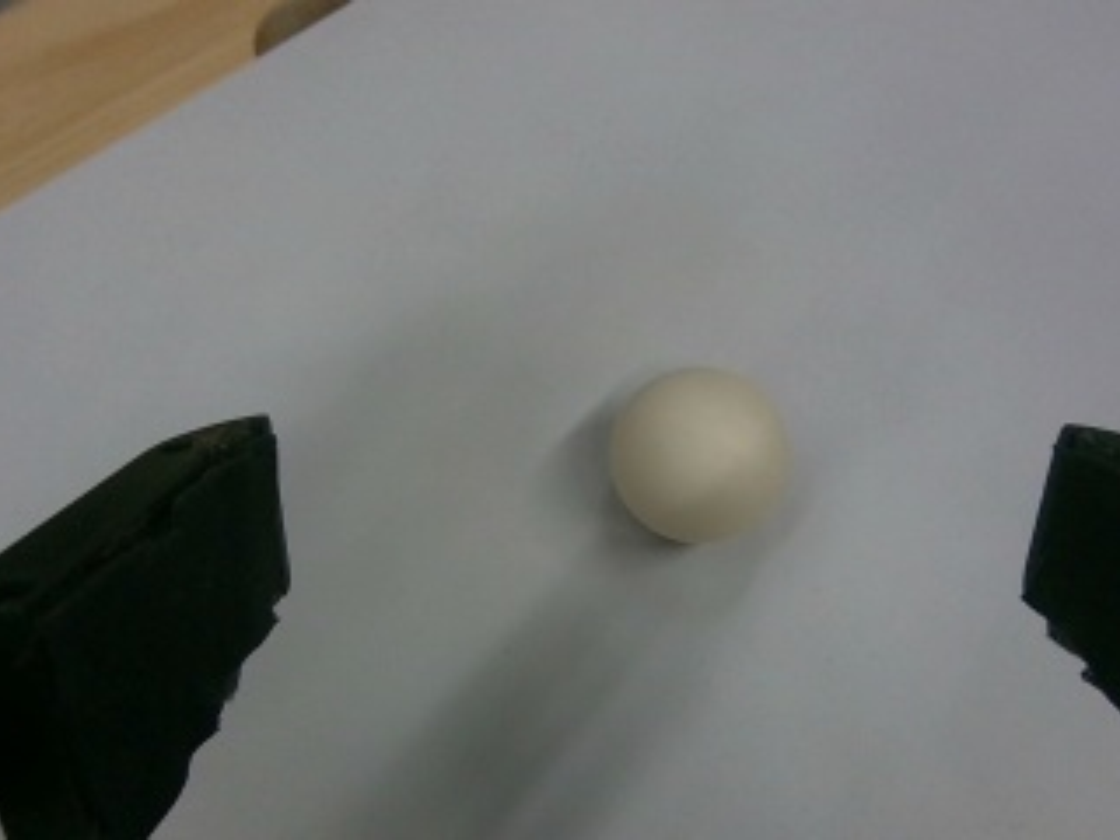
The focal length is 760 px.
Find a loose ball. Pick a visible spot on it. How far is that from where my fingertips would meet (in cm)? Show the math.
Where the fingertips would meet: pixel (649, 471), depth ≈ 11.4 cm
Loose ball: pixel (701, 453), depth ≈ 15.9 cm
Forward = object depth - fingertip depth = 15.9 - 11.4 = 4.5 cm
Right of the fingertips ≈ 1.5 cm
Down from the fingertips ≈ -0.1 cm
Distance = √(forward² + right² + down²) = √(4.5² + 1.5² + (-0.1)²) = 4.7 cm
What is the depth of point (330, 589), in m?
0.175
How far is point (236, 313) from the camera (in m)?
0.202
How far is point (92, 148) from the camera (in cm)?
24.6
